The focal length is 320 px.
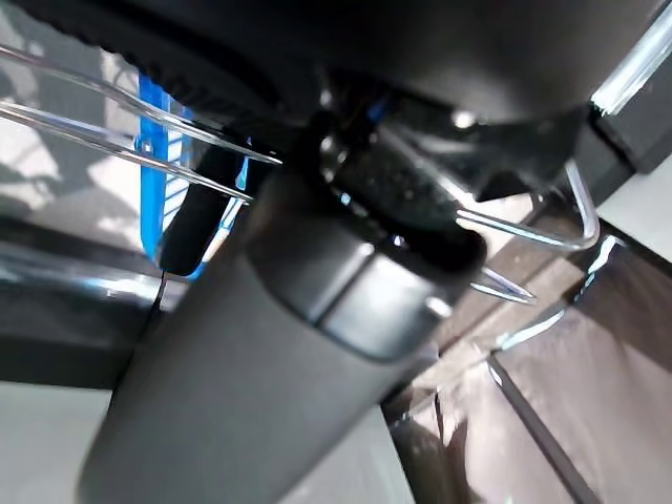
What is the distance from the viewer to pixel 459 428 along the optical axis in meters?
1.012

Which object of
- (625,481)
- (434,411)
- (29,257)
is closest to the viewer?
(29,257)

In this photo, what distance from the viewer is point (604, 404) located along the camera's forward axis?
0.783 meters

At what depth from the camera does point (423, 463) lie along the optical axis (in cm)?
104.7

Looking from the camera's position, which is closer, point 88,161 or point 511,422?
point 88,161

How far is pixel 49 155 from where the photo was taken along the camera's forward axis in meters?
0.481

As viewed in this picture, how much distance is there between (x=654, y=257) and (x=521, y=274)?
10.55 inches

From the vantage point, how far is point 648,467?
0.683 m

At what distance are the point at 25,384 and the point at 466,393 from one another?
1128mm

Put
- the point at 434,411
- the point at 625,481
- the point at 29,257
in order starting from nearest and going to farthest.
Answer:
1. the point at 29,257
2. the point at 625,481
3. the point at 434,411

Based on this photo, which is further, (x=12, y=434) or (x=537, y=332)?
(x=537, y=332)

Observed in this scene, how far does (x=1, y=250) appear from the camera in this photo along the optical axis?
0.468 m

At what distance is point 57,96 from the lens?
439 millimetres

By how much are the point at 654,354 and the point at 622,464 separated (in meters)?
0.272

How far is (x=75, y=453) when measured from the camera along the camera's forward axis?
0.567 metres

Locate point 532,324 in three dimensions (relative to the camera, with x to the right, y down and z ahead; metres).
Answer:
(0.591, 0.179, 0.953)

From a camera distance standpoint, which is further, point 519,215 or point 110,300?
point 519,215

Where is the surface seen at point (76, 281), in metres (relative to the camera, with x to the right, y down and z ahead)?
(-0.426, 0.026, 0.510)

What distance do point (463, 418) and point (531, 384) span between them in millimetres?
240

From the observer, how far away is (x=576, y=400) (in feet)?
2.704

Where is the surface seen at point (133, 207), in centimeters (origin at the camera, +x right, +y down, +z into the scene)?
(-36.4, -10.5, 56.1)

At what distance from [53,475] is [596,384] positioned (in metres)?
1.199

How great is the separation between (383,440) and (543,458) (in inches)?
17.19
